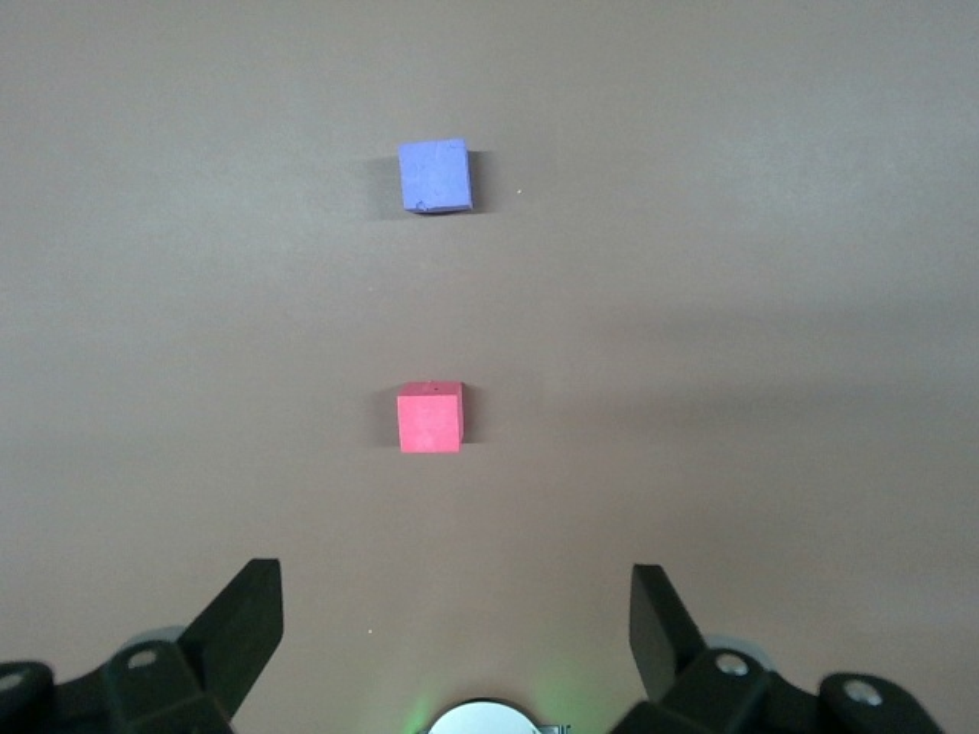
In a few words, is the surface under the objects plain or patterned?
Plain, with no pattern
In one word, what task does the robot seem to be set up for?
Stacking
Can you measure the pinkish-red cube @ 429,418 to the purple-blue cube @ 435,173? Round it.
Estimated: 23 cm.
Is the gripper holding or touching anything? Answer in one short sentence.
The gripper is open and isn't holding anything.
How much is the width of the purple-blue cube @ 435,173? Round it.
Around 6 cm, I'd say.
